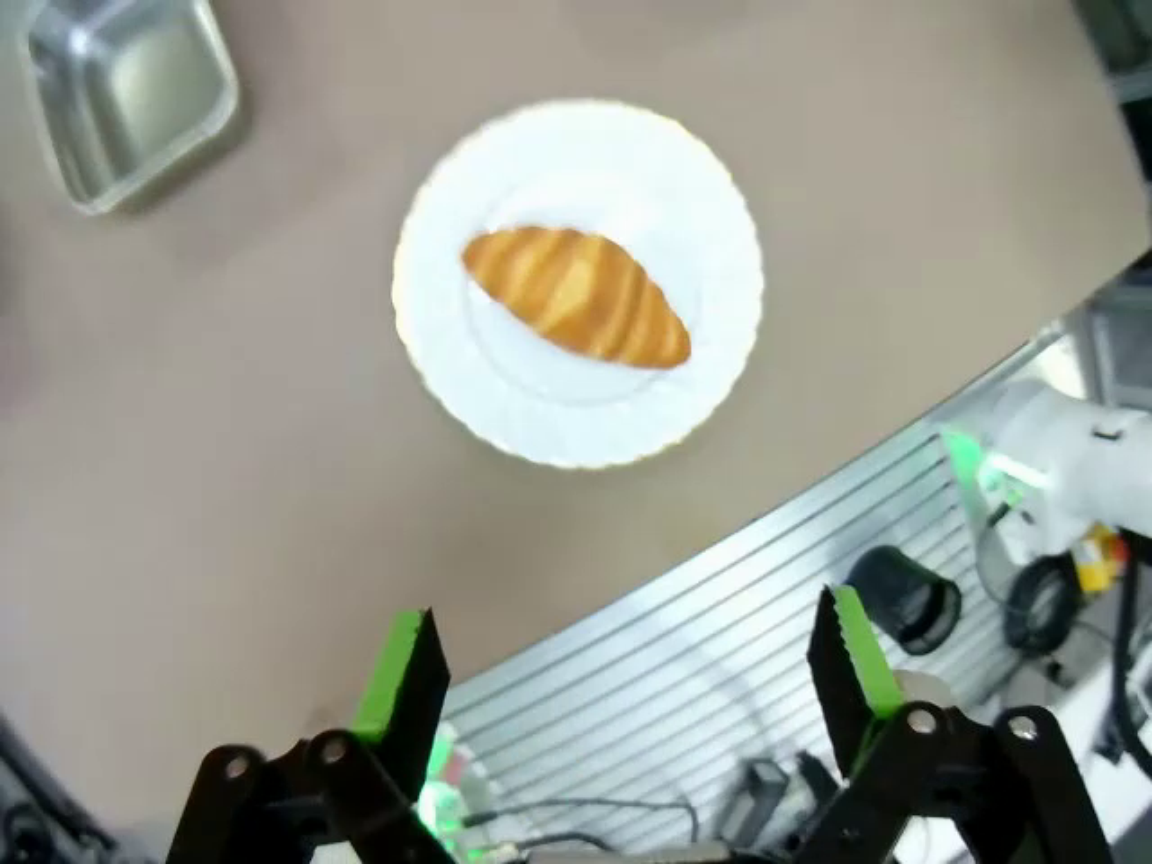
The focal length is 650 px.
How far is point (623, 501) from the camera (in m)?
0.43
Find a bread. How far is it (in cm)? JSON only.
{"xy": [576, 294], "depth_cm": 35.0}
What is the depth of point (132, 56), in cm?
30.9
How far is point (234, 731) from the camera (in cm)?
41.4
